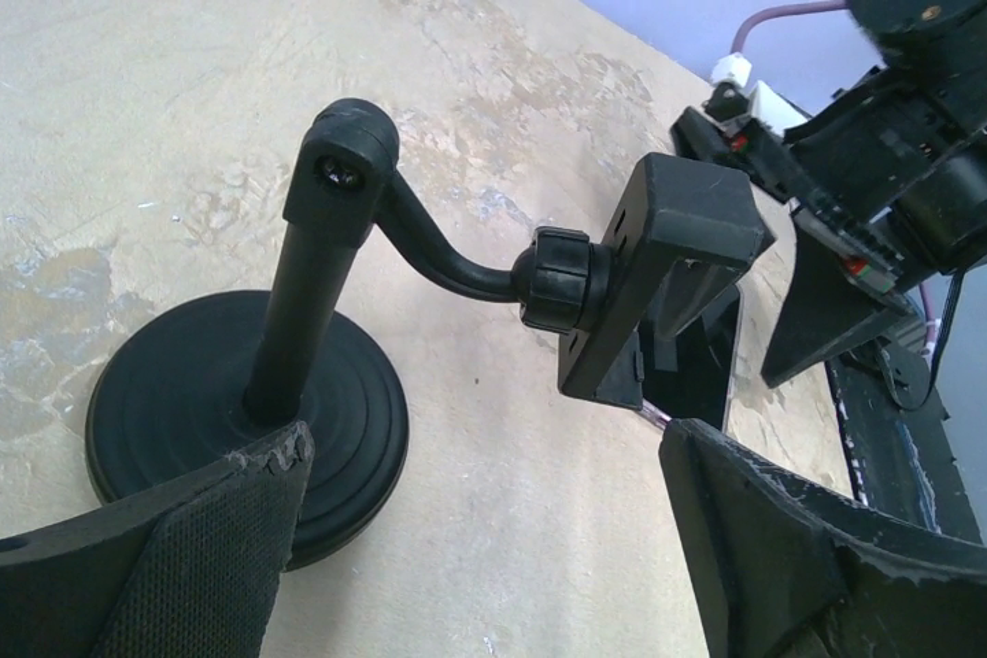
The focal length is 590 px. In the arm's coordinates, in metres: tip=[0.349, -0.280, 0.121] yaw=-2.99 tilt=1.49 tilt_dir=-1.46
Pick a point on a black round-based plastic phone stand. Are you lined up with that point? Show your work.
Black round-based plastic phone stand: at (240, 390)
Going straight down, the gripper lands at: (386, 552)
Error right in the picture ~ -0.067 m
Error up in the picture ~ 0.045 m
Picture right, in the arm's axes = (cos(yaw), sin(yaw)) = (cos(-2.99), sin(-2.99)) = (-0.989, -0.151)
Picture up, in the arm's axes = (-sin(yaw), cos(yaw)) = (0.151, -0.989)
Move = error right * picture right + error up * picture up = -0.067 * (-0.989, -0.151) + 0.045 * (0.151, -0.989) = (0.073, -0.034) m
New position = tip + move = (0.349, -0.280) + (0.073, -0.034) = (0.422, -0.314) m
Distance to move = sqrt(0.073**2 + (-0.034)**2) = 0.081 m
Lined up (within 0.02 m)? 0.081 >= 0.02, so no
